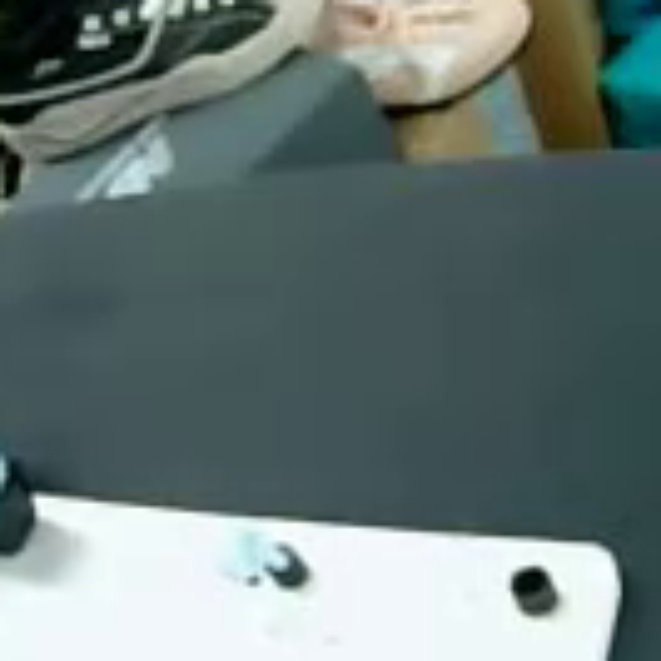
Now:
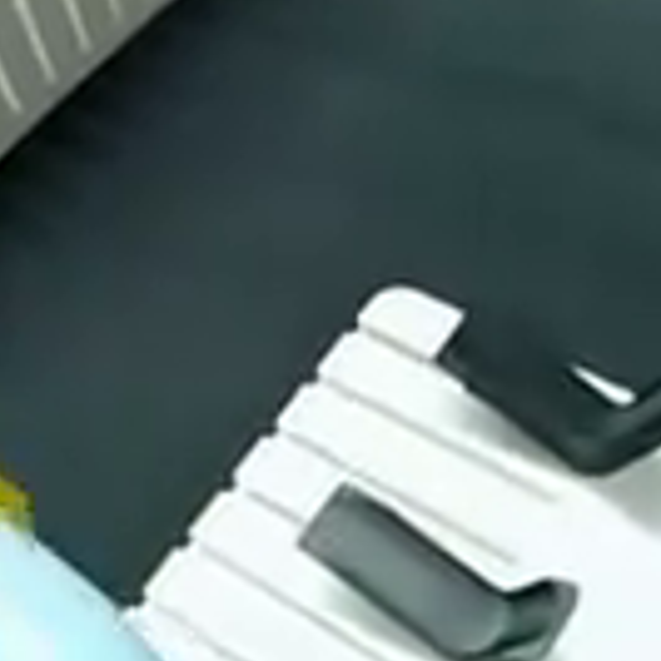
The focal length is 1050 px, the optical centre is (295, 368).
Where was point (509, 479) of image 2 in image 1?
out of view
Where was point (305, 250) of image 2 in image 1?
out of view
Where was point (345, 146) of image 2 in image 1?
out of view
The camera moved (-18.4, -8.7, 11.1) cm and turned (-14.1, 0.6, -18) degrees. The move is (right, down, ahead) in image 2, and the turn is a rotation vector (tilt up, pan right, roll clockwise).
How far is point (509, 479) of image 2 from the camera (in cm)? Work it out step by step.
Same point in image 1: out of view, so can't triangulate
Depth ≈ 27.3 cm
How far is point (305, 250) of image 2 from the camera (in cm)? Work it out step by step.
Same point in image 1: out of view, so can't triangulate
Depth ≈ 34.0 cm
